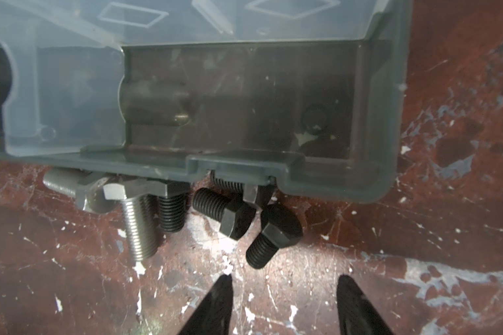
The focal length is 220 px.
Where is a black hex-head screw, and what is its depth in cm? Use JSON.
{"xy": [282, 231], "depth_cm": 10.9}
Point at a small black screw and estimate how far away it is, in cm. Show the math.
Position in the image: (170, 204)
Edges: (171, 196), (173, 232)
Size in pixels = sqrt((173 - 171)^2 + (232 - 196)^2) = 36 px
True size: about 2.1 cm
Depth = focal length * true size / size in pixels = 220 * 2.1 / 36 = 12.8 cm
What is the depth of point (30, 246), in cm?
17.3
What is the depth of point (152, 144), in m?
0.142
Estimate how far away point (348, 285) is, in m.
0.082
